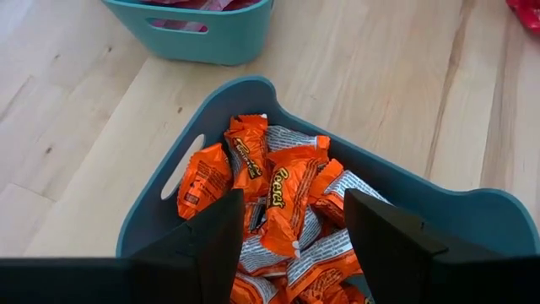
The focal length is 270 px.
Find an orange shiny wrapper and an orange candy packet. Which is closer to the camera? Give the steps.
Orange shiny wrapper: at (245, 134), depth ≈ 19.9 cm
Orange candy packet: at (207, 180), depth ≈ 17.2 cm
Compare the depths: 17.2 < 19.9
Answer: orange candy packet
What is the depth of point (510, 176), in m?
0.241
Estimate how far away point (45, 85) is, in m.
0.260
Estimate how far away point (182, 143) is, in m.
0.163
